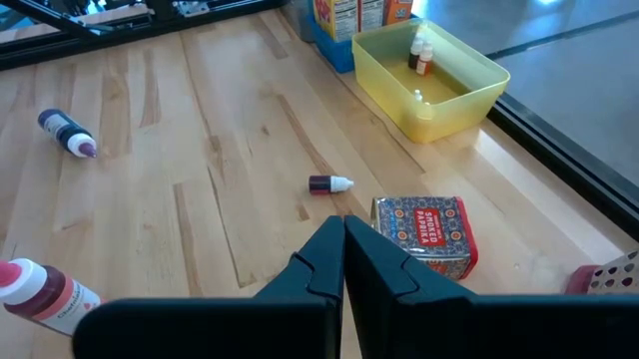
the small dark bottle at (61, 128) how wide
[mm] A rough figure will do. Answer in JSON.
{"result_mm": 33}
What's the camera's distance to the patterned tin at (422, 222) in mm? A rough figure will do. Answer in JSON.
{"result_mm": 282}
